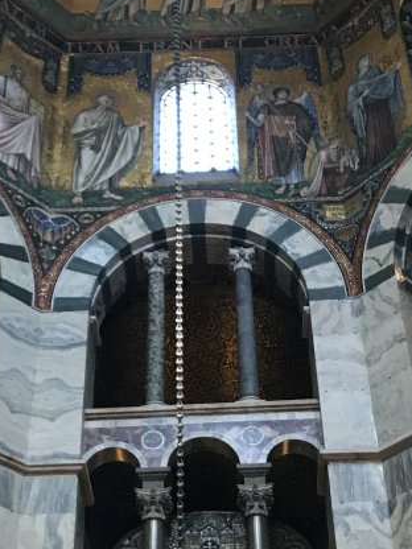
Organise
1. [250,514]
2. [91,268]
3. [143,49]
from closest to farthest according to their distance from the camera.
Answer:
[250,514], [91,268], [143,49]

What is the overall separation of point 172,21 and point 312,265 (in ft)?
15.7

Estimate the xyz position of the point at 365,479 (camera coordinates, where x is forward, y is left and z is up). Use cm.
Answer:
(1114, -155, -200)

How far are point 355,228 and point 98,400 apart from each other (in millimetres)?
3736

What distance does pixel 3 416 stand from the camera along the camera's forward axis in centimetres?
1168

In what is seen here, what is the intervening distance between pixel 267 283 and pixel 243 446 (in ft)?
9.99

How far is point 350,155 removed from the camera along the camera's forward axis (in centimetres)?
1456

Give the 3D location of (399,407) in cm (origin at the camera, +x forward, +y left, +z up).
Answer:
(1152, -194, -133)

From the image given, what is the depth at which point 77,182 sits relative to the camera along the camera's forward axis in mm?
14635

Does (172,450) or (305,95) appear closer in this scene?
(172,450)

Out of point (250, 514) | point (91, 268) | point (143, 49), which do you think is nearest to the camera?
point (250, 514)

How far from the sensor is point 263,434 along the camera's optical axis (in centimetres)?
1189

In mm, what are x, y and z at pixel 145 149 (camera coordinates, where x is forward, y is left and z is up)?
(15010, 771, 1586)

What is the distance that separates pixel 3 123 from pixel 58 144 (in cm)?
87

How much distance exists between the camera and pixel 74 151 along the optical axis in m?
15.1

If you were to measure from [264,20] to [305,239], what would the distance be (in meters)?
3.99

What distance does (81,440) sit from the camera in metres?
11.8

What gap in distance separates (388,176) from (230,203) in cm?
193

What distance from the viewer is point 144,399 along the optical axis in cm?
1391

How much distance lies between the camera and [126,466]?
514 inches

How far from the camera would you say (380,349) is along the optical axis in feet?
40.1

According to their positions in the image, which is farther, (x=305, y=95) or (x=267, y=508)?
(x=305, y=95)

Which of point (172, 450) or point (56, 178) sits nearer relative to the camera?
point (172, 450)
